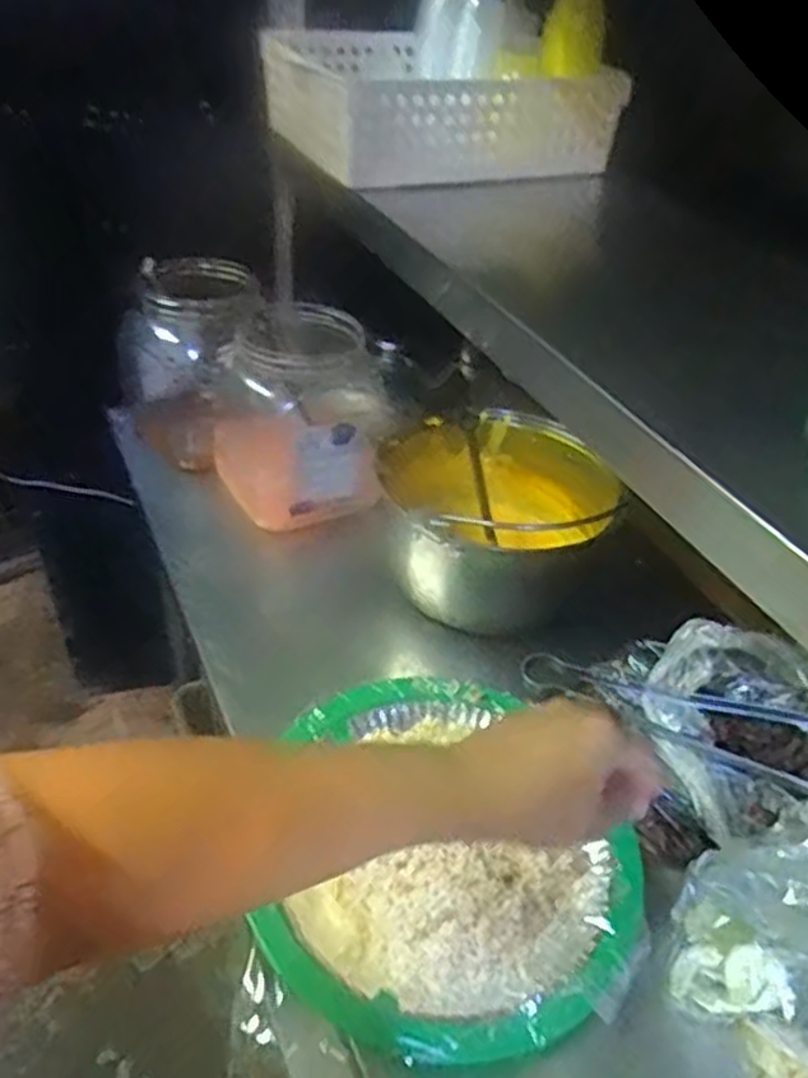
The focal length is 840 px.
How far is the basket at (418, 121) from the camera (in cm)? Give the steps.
Edges: (267, 107), (626, 107)
Real span ≈ 33.9 cm
Apparent span = 626 − 267 = 359 px
Distance from the camera = focal length × real span / apparent span = 840 × 33.9 / 359 = 79.3 cm
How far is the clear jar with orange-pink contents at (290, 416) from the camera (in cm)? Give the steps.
Edges: (297, 301), (297, 530)
Real span ≈ 22.4 cm
Apparent span = 530 − 301 = 229 px
Distance from the camera = focal length × real span / apparent span = 840 × 22.4 / 229 = 82.2 cm
